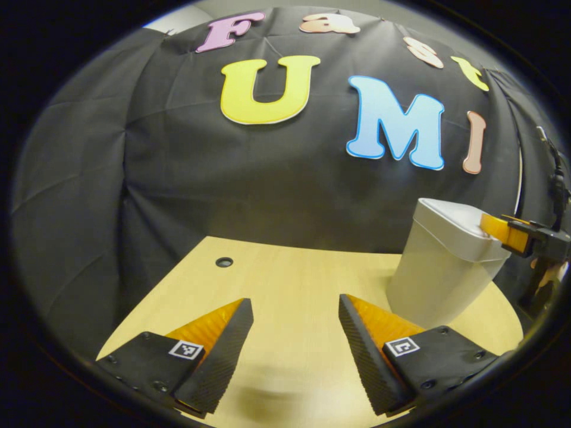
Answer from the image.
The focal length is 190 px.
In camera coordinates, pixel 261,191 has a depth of 602mm.
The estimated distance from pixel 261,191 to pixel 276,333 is 462mm.
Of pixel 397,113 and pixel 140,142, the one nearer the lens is pixel 397,113.
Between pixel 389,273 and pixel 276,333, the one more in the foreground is pixel 276,333.
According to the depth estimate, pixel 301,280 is 507mm from the camera.
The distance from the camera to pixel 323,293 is 456mm.
